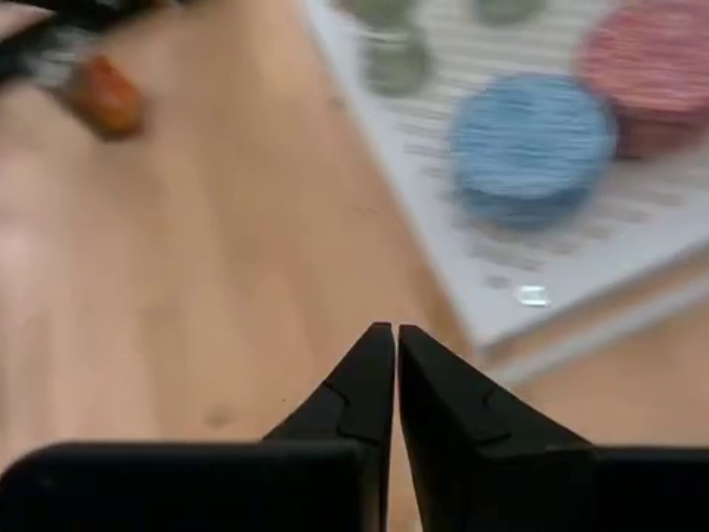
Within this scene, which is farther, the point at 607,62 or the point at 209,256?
the point at 209,256

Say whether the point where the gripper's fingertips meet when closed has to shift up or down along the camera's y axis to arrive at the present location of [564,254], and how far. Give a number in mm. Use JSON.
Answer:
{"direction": "up", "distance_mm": 23}

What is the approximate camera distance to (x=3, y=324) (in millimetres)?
469

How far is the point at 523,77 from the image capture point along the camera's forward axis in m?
0.192

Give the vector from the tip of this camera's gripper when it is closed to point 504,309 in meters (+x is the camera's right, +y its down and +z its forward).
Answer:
(0.052, 0.000, 0.090)

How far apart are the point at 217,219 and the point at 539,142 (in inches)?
13.33

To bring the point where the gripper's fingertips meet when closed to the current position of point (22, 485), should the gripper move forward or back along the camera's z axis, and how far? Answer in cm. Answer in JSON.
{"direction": "back", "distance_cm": 7.5}

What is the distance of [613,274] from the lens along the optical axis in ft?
0.634

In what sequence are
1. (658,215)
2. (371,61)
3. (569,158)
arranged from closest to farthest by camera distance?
(569,158) → (658,215) → (371,61)

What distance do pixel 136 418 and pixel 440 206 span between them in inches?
12.50

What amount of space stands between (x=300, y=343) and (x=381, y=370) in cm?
31.0

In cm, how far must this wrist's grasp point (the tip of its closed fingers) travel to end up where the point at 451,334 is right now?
25.7

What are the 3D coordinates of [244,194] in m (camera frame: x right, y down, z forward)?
(-0.105, -0.068, 0.456)

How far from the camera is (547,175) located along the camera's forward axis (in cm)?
17.5

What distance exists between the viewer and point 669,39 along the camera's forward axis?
186mm

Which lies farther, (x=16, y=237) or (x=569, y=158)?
(x=16, y=237)

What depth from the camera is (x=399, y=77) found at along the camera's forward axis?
0.256 m

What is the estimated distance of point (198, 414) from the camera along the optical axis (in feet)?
1.252

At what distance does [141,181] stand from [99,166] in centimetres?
6.6

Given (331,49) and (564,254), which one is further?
(331,49)

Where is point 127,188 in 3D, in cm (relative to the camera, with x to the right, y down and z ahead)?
(-23.7, -8.1, 49.8)

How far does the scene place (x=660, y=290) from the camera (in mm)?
332

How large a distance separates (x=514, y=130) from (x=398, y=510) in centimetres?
25.7

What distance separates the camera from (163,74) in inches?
21.82

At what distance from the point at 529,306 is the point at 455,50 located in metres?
0.147

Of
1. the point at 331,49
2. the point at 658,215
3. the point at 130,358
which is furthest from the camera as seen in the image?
the point at 130,358

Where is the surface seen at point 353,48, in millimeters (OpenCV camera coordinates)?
(0, -127, 278)
